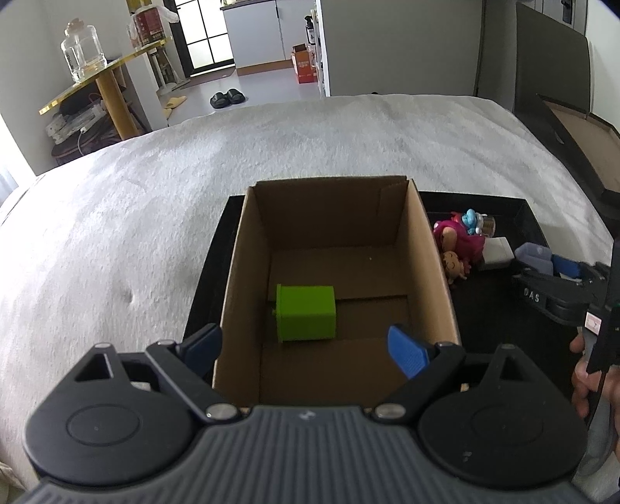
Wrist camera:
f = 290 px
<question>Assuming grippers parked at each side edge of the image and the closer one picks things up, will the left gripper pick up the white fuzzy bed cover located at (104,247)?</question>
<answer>yes</answer>
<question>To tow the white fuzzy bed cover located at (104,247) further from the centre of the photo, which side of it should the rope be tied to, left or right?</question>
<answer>left</answer>
